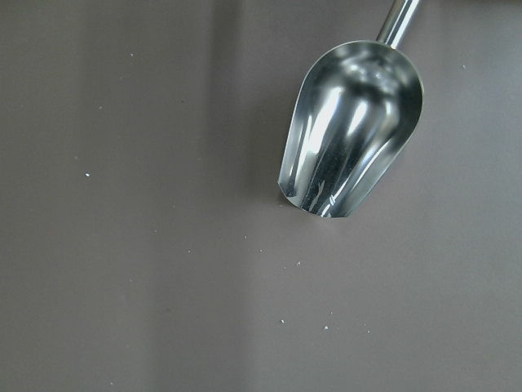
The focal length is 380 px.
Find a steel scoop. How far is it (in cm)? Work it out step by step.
Location: (351, 138)
Opposite edges: (328, 217), (379, 31)
Apparent size = sqrt((379 - 328)^2 + (217 - 31)^2) = 193 px
Physical size ≈ 15.6 cm
Depth = focal length * physical size / apparent size = 380 * 15.6 / 193 = 30.7 cm
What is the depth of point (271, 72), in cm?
34.2
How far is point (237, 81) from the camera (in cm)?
34.4
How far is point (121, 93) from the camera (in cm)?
35.0
